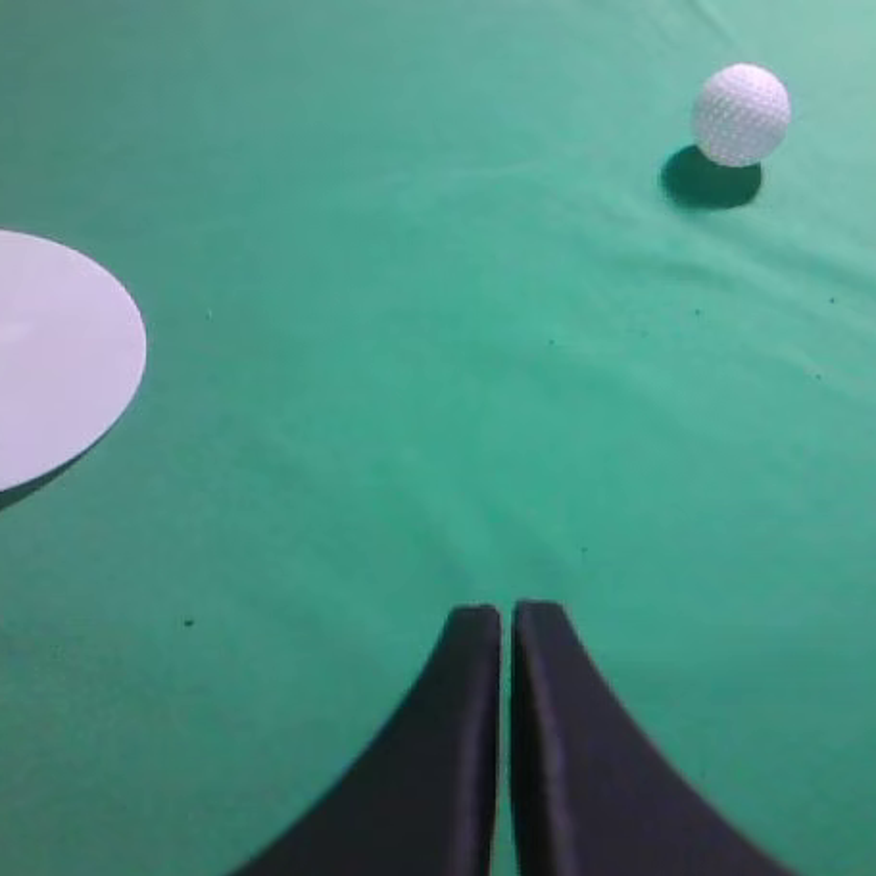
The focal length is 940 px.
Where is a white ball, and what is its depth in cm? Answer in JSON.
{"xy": [740, 116], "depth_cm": 38.1}
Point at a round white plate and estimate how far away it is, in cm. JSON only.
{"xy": [10, 335], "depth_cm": 32.4}
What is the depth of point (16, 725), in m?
0.252
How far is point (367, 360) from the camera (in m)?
0.334
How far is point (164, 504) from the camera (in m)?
0.295
